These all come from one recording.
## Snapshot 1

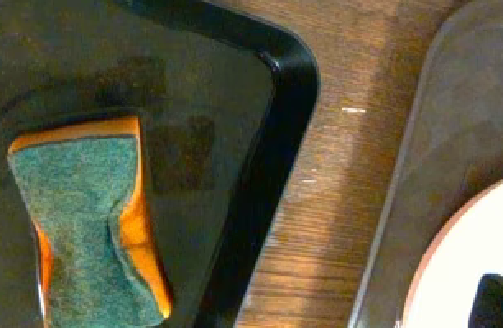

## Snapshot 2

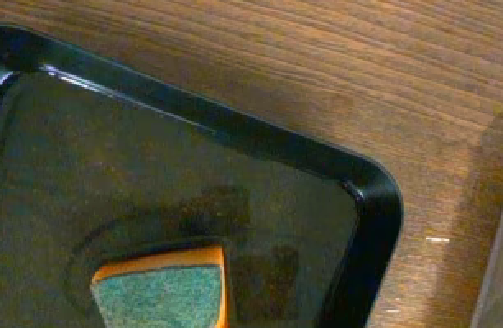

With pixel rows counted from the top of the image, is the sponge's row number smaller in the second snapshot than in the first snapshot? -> no
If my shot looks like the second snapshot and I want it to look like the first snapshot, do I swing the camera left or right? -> right
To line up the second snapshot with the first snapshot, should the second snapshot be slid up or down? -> up
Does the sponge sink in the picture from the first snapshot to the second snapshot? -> yes
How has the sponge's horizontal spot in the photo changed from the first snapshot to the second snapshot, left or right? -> right
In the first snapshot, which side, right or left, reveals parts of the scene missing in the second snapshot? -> right
